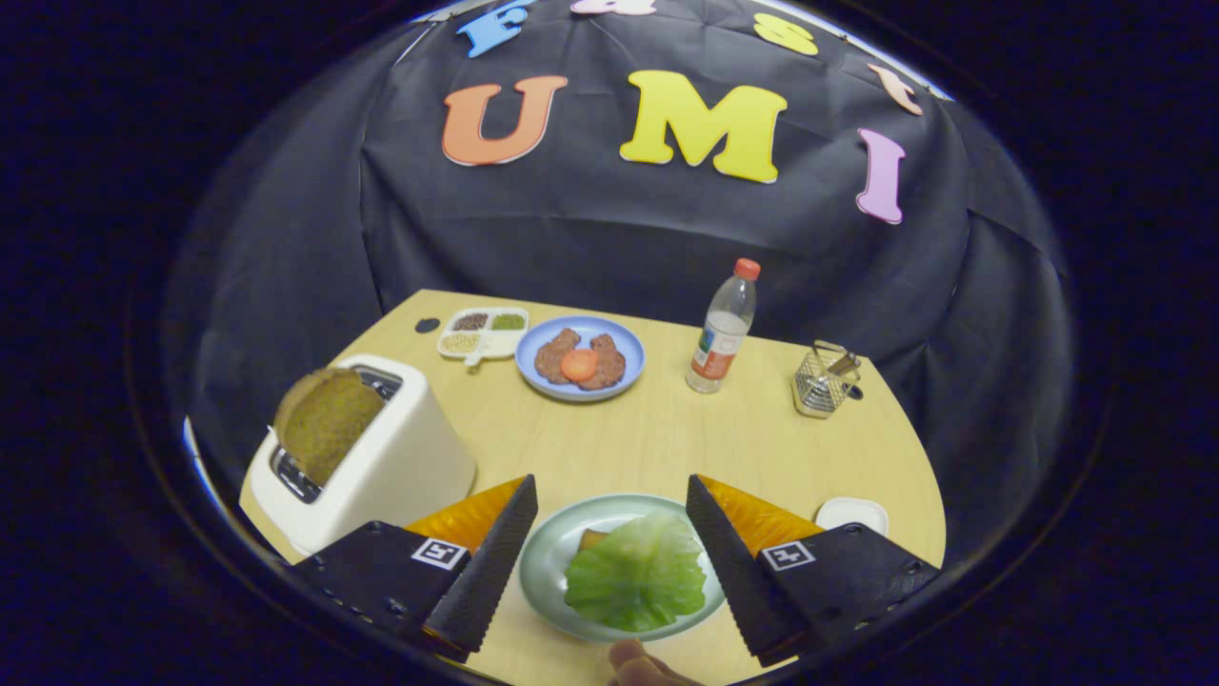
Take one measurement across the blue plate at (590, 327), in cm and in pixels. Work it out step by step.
True size ≈ 20.6 cm
Edges: (516, 359), (645, 359)
Size in the image = 645 - 516 = 129 px
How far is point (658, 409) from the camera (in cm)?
43.6
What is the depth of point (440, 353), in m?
0.47
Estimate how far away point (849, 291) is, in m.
0.65
